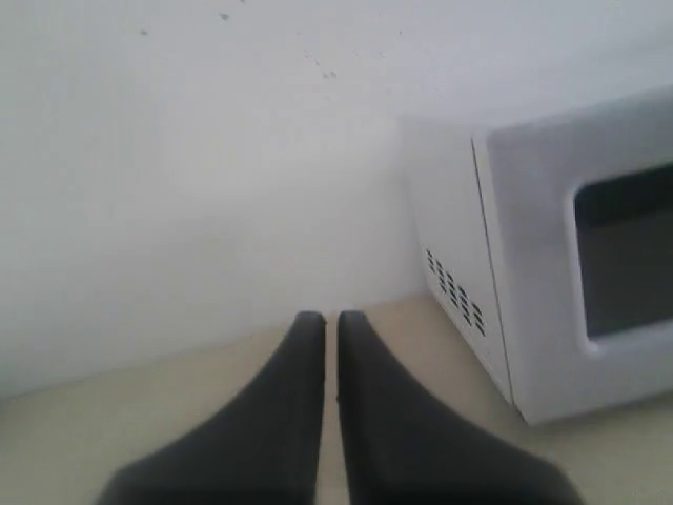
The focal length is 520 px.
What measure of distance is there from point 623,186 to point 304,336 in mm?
320

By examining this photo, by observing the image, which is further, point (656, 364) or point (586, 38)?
point (586, 38)

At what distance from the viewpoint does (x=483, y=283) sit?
0.421 meters

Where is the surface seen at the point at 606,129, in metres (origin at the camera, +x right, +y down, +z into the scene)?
(0.171, -0.062, 0.328)

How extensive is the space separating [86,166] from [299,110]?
25.4cm

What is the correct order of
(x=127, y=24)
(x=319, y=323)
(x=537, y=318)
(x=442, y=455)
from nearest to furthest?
1. (x=442, y=455)
2. (x=319, y=323)
3. (x=537, y=318)
4. (x=127, y=24)

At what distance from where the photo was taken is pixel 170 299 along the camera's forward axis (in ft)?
2.166

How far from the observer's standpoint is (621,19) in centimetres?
59.9

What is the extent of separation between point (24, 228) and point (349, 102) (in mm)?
411

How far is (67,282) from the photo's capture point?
25.31 inches

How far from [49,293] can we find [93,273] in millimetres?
60

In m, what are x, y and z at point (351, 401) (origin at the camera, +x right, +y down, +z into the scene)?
(0.003, 0.027, 0.081)

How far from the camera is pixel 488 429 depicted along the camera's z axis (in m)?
0.432

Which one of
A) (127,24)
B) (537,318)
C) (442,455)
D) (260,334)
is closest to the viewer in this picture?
(442,455)

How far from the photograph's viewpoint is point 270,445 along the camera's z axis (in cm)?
6.3

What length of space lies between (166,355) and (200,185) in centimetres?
23.5

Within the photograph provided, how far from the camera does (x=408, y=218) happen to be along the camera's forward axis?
2.129 feet

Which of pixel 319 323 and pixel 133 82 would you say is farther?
pixel 133 82

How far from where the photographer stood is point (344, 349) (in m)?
0.097

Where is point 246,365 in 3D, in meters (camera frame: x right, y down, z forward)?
(-0.107, 0.165, 0.628)

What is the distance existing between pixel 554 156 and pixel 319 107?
0.327 metres

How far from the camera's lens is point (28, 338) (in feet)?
2.174

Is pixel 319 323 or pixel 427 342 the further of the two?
pixel 427 342
